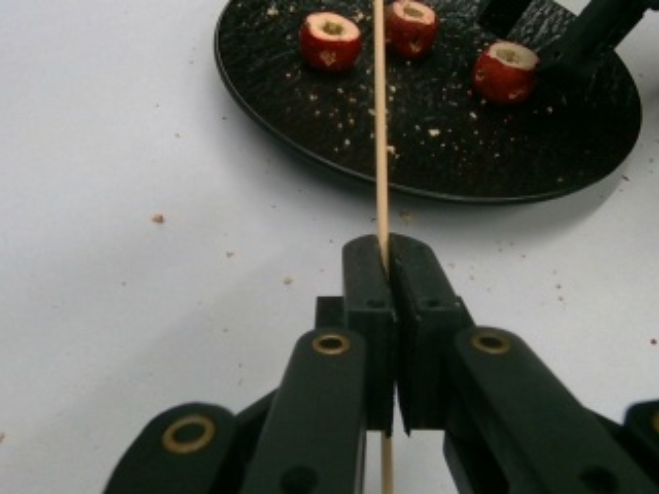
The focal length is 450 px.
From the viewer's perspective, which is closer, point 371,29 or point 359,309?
point 359,309

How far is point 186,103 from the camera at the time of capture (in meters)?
0.212

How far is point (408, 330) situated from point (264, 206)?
0.114 m

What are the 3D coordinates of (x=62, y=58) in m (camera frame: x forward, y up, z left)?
(0.224, 0.094, 0.133)

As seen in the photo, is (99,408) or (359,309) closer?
(359,309)

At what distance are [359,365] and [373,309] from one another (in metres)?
0.014

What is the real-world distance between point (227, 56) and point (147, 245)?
9.4cm

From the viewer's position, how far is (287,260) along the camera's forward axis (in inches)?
6.55

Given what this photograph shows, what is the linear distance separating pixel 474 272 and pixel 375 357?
0.105 metres

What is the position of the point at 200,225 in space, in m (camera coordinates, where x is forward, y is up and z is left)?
(0.172, 0.008, 0.049)

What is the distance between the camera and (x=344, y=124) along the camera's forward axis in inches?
7.66

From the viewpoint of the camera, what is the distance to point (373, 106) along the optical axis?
20.9 cm

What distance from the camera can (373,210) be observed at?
185 millimetres

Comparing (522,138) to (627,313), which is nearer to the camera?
(627,313)

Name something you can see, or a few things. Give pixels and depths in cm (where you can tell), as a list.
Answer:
- round black plate (435, 155): 19.0 cm
- thin wooden skewer (379, 124)

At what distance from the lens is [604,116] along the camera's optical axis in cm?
20.8

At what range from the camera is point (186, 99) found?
8.44 inches

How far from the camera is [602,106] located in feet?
0.702
